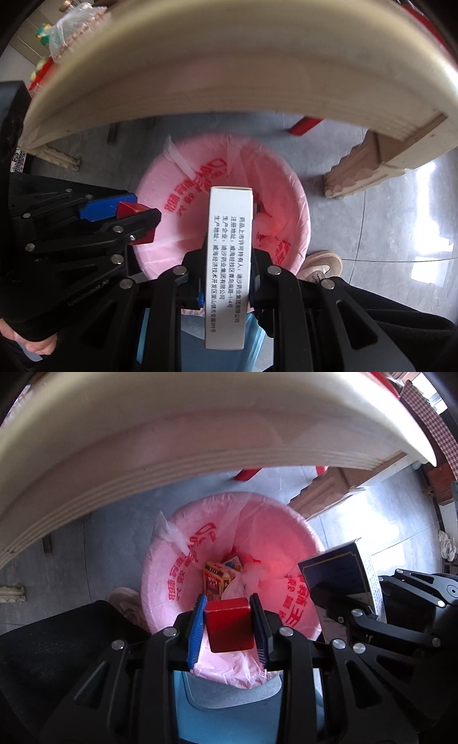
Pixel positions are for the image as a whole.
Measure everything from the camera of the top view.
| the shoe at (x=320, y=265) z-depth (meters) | 0.351 |
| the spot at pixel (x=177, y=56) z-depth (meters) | 0.073 |
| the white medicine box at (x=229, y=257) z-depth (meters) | 0.074 |
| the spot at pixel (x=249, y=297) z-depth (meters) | 0.071 |
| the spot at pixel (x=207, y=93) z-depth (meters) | 0.132 |
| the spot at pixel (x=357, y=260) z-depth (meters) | 0.388 |
